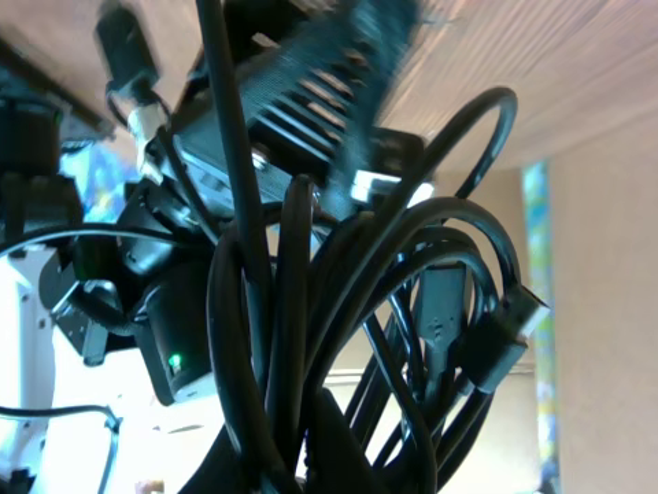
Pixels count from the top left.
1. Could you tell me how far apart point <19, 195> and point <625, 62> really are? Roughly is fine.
Around 59 cm
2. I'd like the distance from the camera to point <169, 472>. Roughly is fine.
Around 89 cm
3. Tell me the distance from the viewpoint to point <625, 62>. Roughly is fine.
Around 47 cm
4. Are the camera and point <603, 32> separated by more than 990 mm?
No
